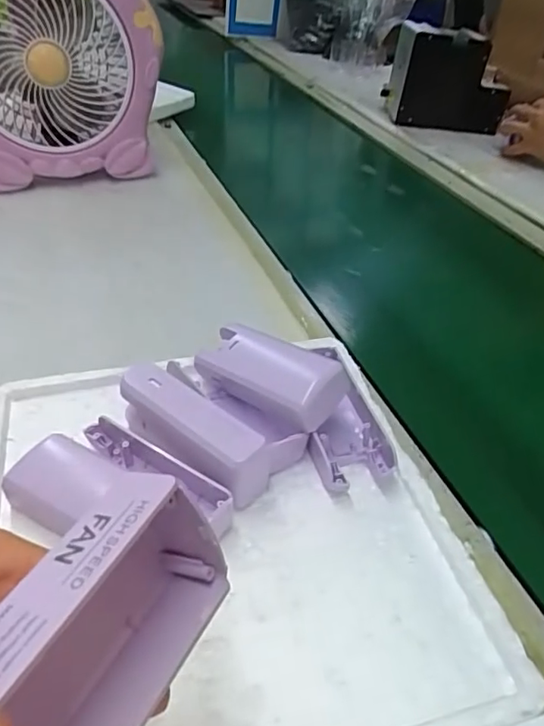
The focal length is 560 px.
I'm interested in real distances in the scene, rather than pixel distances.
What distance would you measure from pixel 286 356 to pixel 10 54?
1.665 feet

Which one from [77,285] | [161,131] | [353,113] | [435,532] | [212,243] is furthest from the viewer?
[353,113]

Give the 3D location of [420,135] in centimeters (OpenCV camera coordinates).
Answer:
(25.2, -38.6, 94.9)

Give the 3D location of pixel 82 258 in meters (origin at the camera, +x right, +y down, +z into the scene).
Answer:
(-0.193, -0.106, 0.571)

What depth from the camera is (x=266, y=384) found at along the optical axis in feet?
1.142

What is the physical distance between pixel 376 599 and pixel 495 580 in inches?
3.14

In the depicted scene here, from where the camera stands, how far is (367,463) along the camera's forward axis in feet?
1.167

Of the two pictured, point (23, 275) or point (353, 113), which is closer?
point (23, 275)

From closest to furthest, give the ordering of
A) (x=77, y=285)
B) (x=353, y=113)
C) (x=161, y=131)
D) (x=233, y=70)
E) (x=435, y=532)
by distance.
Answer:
(x=435, y=532)
(x=77, y=285)
(x=161, y=131)
(x=353, y=113)
(x=233, y=70)

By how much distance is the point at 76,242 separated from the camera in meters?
0.598

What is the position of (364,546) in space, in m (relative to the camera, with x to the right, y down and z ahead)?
(0.051, 0.103, 0.313)

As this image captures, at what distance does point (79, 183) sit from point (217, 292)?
0.936ft

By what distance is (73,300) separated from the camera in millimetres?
516

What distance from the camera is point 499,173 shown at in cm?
81.2

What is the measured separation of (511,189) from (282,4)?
1045 mm

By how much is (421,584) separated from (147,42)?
2.127 ft

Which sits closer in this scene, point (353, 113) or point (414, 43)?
point (414, 43)

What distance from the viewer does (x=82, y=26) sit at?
2.160 ft

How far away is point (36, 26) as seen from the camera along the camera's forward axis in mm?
615

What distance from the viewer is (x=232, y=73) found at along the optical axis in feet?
4.967

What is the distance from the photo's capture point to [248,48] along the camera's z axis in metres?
1.491

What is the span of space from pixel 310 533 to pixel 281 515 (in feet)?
0.064

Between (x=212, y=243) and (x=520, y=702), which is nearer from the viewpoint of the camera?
(x=520, y=702)
